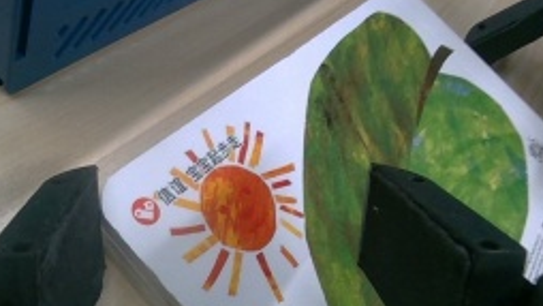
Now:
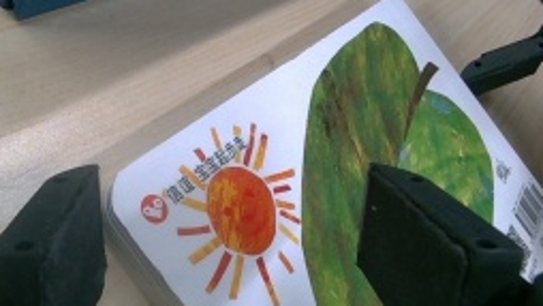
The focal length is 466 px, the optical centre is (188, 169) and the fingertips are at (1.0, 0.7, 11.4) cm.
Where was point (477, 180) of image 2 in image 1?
[506, 161]
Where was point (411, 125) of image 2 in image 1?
[424, 110]
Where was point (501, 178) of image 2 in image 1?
[535, 157]
